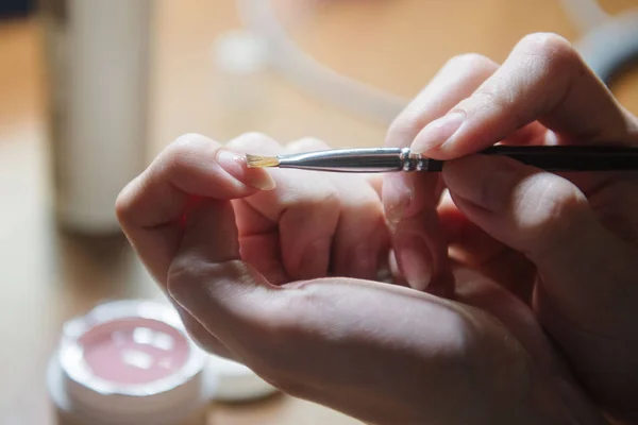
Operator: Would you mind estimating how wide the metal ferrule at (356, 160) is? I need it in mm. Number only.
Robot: 5
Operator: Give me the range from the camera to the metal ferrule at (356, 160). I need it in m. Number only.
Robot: 0.300
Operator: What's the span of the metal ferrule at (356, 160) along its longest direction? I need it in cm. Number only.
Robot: 3.4
